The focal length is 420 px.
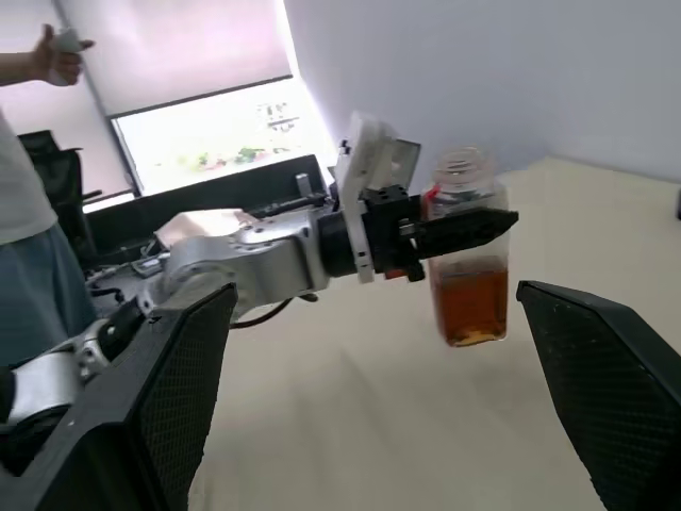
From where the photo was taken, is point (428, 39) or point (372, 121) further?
point (428, 39)

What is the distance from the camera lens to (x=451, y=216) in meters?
0.271

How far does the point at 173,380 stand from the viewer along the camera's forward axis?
0.068 metres

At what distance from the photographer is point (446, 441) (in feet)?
1.049

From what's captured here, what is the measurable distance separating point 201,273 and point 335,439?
0.596 feet

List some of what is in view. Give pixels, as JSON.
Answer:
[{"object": "amber drink", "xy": [470, 305]}]

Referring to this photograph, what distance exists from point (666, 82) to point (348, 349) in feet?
1.910

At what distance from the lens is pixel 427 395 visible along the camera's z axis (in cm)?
36.4

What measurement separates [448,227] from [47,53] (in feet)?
3.295

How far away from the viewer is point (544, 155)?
2.647 feet

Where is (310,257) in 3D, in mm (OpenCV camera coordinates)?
(-18, 0, 288)

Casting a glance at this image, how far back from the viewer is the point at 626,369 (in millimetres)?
66

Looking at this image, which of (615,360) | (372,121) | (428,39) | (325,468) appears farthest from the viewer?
(428,39)

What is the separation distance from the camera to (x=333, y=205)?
296 millimetres

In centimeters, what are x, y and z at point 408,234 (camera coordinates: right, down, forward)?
(4.8, -1.5, 27.7)

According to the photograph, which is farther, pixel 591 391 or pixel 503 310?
pixel 503 310

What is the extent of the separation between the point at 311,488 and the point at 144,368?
0.960 ft

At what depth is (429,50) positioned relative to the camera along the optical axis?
918mm
